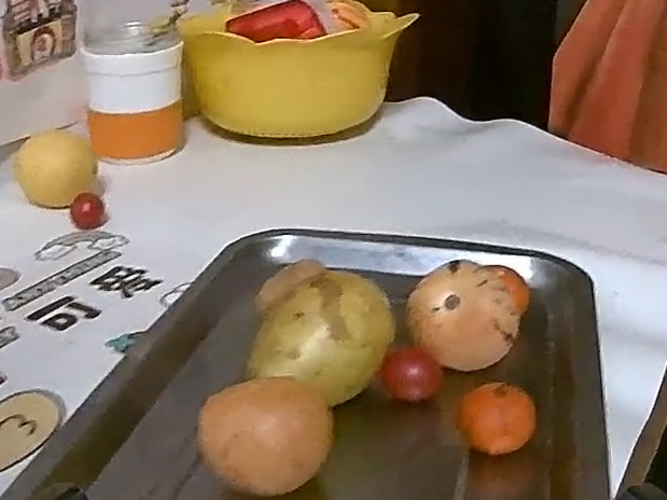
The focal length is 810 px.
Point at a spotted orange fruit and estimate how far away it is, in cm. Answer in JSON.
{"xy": [466, 316], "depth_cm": 34.7}
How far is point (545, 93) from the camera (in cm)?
95.6
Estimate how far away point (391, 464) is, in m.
0.31
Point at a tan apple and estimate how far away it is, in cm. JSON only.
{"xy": [266, 436], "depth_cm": 27.1}
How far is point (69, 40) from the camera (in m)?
0.61
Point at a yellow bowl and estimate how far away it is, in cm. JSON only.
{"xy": [296, 73], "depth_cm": 62.6}
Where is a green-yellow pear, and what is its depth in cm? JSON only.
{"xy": [323, 337], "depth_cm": 31.8}
